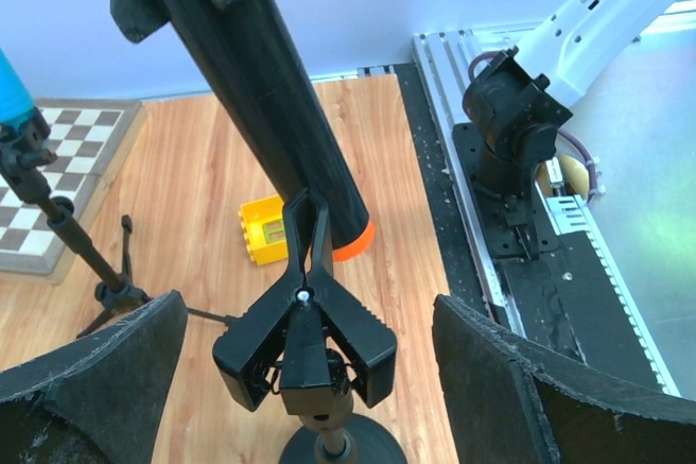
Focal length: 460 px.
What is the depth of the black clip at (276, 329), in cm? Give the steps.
True size ≈ 4.3 cm
Opposite edges: (215, 362), (348, 293)
Size in pixels = sqrt((348 - 215)^2 + (362 - 293)^2) = 150 px
Depth = focal length * true size / size in pixels = 460 * 4.3 / 150 = 13.2 cm
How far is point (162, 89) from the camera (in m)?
0.760
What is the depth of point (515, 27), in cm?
70.0
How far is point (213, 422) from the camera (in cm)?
41.3
